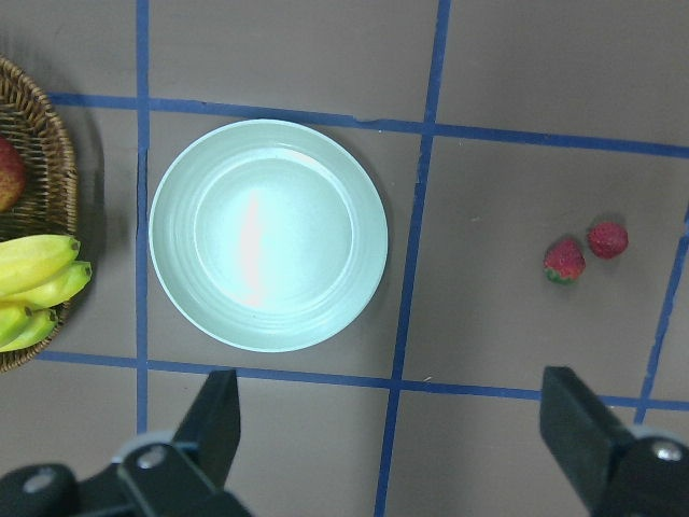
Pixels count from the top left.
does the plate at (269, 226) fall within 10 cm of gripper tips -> Nope
